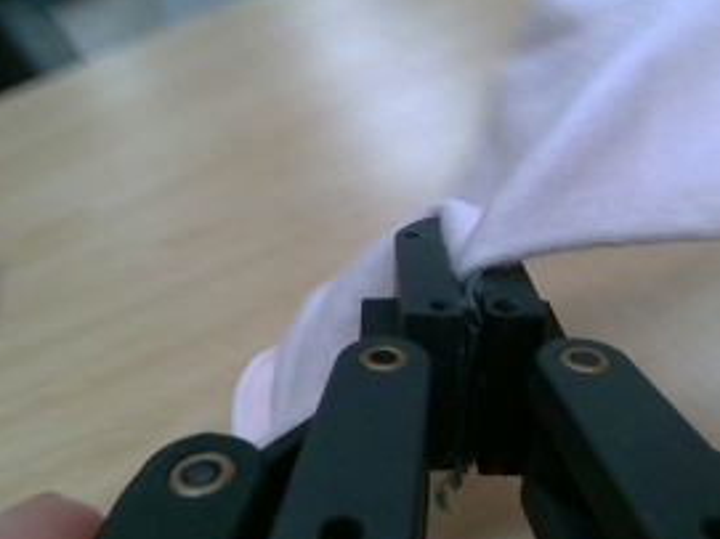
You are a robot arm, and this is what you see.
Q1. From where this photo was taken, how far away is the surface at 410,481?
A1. I'd say 55 mm.

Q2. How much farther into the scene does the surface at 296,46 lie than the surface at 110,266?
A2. Estimated 104 mm.

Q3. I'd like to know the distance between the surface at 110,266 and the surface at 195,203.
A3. It comes to 48 mm.

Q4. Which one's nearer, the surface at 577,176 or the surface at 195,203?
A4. Looks like the surface at 577,176.

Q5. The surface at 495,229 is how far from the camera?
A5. About 107 mm from the camera.

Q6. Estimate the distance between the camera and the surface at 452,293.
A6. Roughly 90 mm.

